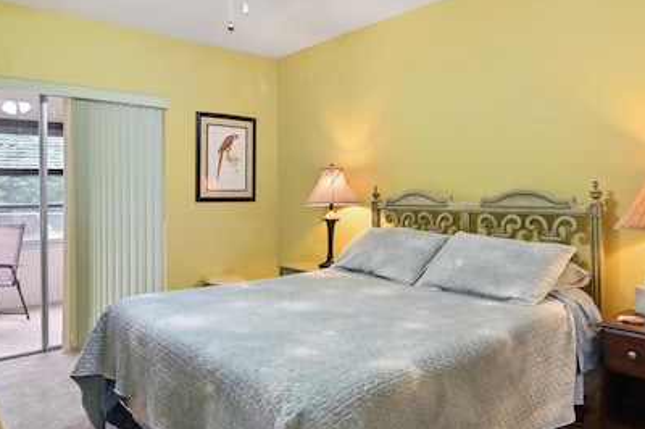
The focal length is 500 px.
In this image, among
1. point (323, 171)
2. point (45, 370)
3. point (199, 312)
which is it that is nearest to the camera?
point (199, 312)

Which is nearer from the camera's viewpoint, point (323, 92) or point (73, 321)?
point (73, 321)

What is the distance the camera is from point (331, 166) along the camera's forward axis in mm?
4201

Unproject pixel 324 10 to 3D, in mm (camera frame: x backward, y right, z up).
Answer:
(-3515, 10, 1477)

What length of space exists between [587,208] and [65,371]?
3.34 metres

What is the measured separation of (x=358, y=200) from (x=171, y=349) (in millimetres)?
2423

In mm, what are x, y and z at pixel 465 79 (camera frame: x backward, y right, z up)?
(-3353, 935, 901)

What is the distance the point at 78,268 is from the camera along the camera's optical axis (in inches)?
142

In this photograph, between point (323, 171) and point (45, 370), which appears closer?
point (45, 370)

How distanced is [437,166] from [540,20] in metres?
1.09

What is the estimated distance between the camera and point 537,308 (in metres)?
2.39

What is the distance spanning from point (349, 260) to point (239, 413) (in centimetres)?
186

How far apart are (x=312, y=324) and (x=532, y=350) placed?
0.92m

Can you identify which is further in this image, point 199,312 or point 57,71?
point 57,71

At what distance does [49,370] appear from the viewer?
10.6 ft

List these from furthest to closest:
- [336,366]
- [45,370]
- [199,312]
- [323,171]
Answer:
[323,171] > [45,370] > [199,312] > [336,366]

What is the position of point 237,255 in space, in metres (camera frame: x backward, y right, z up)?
(-4.58, -0.80, -0.38)

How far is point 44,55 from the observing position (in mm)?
3327

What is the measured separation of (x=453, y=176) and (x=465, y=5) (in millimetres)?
1131

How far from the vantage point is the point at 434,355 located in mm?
1770

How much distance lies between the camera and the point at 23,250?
15.1ft

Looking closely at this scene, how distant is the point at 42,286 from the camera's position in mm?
3549

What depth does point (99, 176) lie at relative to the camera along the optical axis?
366 cm
